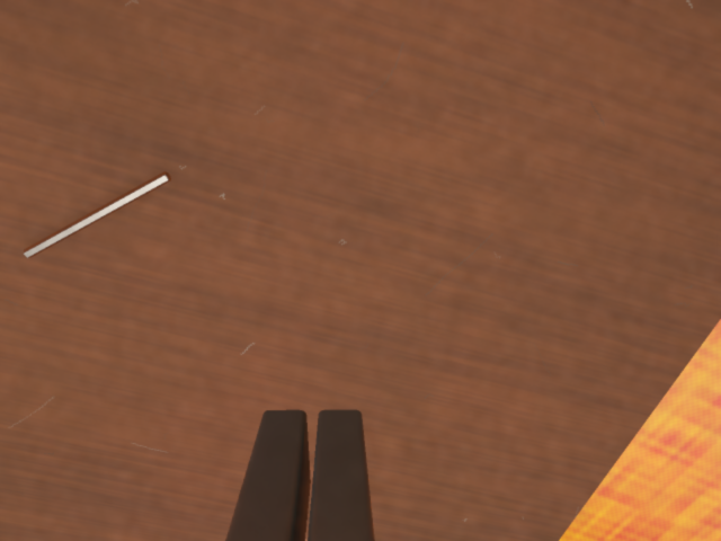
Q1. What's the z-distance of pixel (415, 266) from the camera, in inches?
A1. Approximately 7.8 in.

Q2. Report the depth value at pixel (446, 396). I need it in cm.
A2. Approximately 22.6 cm.

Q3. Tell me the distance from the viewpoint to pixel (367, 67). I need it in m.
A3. Approximately 0.167 m.

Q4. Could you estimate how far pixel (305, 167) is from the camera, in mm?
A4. Approximately 181 mm.

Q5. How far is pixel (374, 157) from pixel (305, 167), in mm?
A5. Approximately 21 mm.

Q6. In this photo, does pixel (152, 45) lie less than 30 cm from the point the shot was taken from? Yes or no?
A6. Yes.

